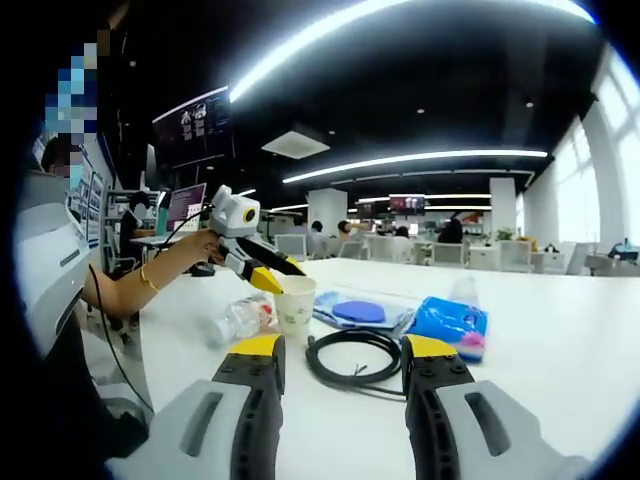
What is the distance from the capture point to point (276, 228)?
16.326 ft

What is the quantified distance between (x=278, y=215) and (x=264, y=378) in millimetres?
5265

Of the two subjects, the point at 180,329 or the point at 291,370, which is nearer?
the point at 291,370

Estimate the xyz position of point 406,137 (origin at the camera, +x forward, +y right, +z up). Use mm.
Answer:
(3388, 1230, 1925)

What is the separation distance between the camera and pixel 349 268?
108.4 cm

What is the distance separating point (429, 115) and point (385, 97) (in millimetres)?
787

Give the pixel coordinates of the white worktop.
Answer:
(560, 340)

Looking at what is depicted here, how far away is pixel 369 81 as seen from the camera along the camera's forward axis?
6.847 feet

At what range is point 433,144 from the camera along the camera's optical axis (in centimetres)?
345.6

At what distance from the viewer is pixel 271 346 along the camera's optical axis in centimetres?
9.8

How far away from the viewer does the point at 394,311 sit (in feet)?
1.383

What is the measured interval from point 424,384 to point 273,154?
15.983 feet

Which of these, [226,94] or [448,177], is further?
[448,177]

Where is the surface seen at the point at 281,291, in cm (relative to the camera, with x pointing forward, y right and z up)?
(29.2, -8.3, -7.0)

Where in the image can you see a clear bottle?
(238,319)

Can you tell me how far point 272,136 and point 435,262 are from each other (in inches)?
135.80

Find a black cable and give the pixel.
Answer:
[356, 360]

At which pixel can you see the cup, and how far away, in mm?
[295,307], 302 mm

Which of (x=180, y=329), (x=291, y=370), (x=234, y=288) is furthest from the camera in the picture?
(x=234, y=288)

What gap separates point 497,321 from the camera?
13.10 inches

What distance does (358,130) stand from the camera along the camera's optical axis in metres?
3.334
